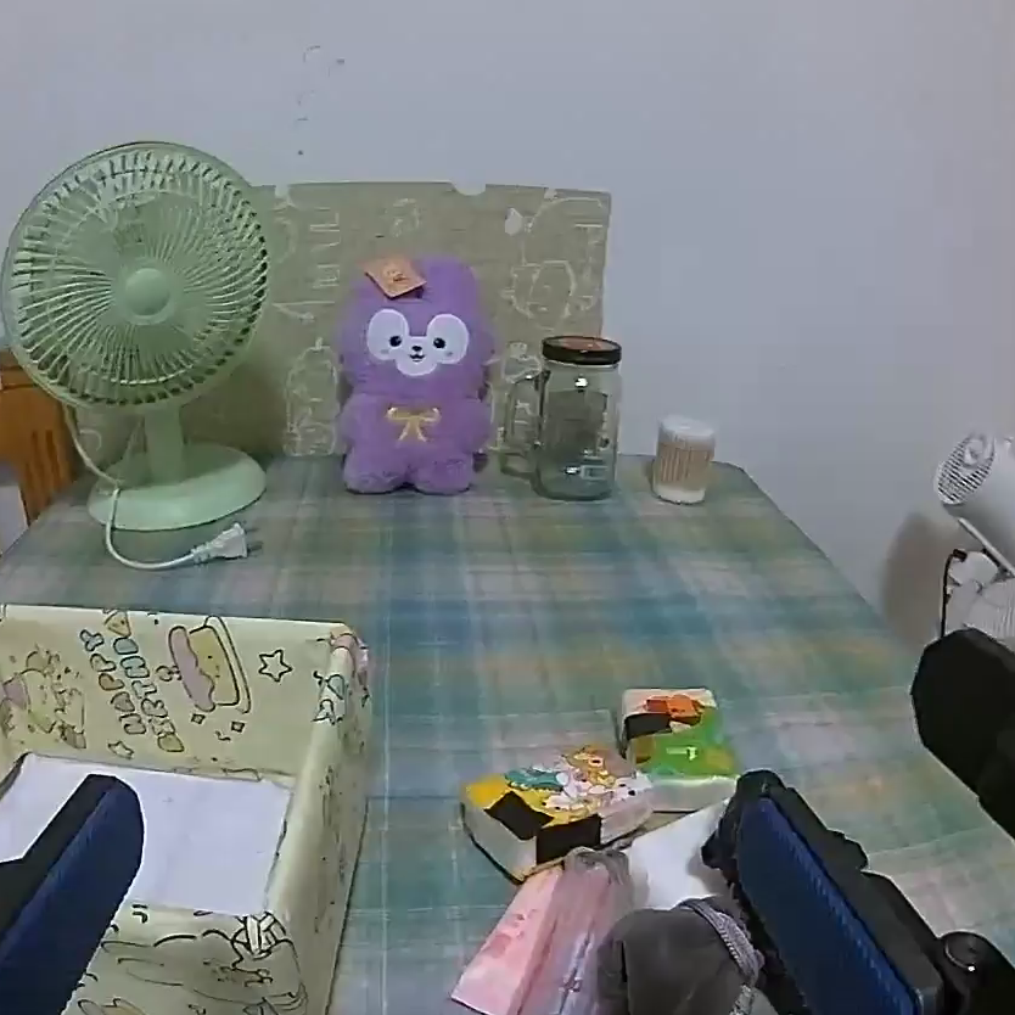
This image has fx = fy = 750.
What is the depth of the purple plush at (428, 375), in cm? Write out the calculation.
Physical span ≈ 12.4 cm
Edge pixels: (347, 375), (483, 375)
Span in pixels = 483 − 347 = 136 px
Distance from the camera = focal length × physical span ÷ span in pixels = 750 × 12.4 ÷ 136 = 68.4 cm
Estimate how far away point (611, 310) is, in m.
0.710
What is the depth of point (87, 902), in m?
0.085
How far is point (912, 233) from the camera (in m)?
0.663
